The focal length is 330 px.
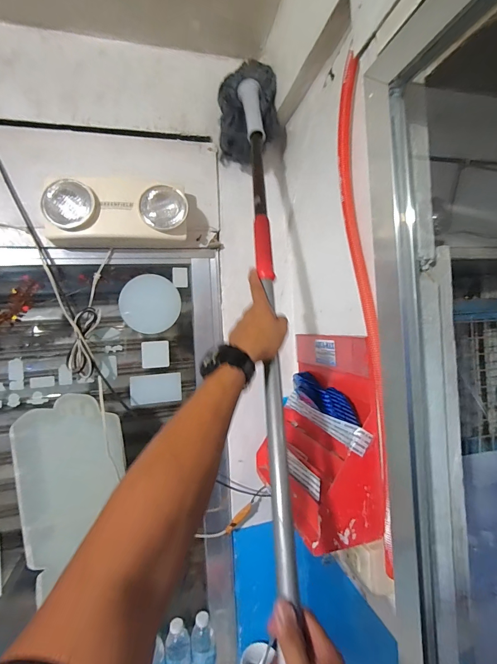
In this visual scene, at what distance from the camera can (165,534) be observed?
27.8cm

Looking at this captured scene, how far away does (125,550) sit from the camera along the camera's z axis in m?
0.26

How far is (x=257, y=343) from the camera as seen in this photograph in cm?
43.3

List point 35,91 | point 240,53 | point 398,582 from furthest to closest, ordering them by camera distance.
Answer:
point 240,53 > point 35,91 > point 398,582

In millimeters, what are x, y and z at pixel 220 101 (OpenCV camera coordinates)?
(-71, -568, 776)

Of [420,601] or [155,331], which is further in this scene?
[155,331]

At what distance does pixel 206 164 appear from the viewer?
2.635 ft

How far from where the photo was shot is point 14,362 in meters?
0.73

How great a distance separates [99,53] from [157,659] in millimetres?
1415

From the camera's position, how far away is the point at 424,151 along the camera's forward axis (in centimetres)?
46.9

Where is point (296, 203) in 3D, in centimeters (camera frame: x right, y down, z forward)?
(11.9, -32.3, 80.7)

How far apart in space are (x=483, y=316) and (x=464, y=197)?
1.349 ft

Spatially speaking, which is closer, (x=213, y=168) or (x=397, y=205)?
(x=397, y=205)

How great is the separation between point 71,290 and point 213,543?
749 mm

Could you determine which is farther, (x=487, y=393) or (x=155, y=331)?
(x=487, y=393)

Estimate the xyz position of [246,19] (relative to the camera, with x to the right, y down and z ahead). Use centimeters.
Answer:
(-0.5, -73.7, 73.3)

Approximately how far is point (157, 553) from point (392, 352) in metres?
0.35

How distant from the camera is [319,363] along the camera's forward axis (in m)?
0.74

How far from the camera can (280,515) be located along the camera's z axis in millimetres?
398

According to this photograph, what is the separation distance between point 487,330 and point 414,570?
41.69 inches

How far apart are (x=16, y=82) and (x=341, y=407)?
3.173ft

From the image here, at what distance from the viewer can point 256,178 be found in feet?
2.13

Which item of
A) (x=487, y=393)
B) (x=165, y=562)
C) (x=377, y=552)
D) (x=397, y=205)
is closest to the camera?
(x=165, y=562)
